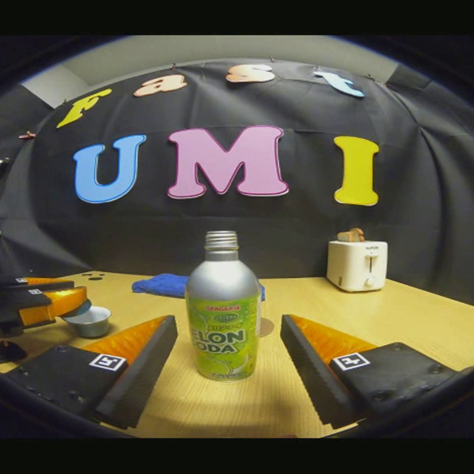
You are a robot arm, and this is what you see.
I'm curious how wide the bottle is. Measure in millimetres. 62 mm
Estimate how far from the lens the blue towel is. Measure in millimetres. 536 mm
